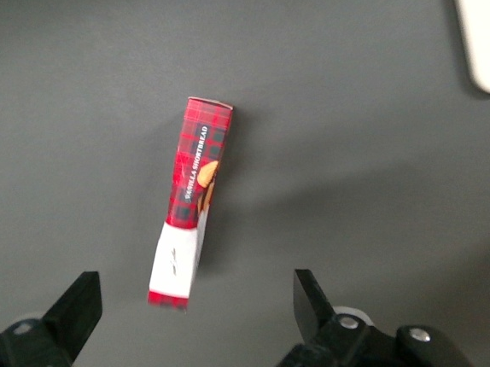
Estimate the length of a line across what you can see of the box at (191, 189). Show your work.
Physical span ≈ 20.5 cm
Opposite edges: (166, 305), (211, 101)
Span in the image = sqrt((211 - 166)^2 + (305 - 101)^2) = 209 px
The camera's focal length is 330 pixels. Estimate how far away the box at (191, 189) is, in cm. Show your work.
Distance from the camera = focal length * physical span / span in the image = 330 * 20.5 / 209 = 32.4 cm
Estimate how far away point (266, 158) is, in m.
0.398
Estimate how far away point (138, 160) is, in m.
0.402
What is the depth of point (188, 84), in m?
0.384
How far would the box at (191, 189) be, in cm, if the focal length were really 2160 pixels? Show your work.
Distance from the camera = focal length * physical span / span in the image = 2160 * 20.5 / 209 = 211.9 cm
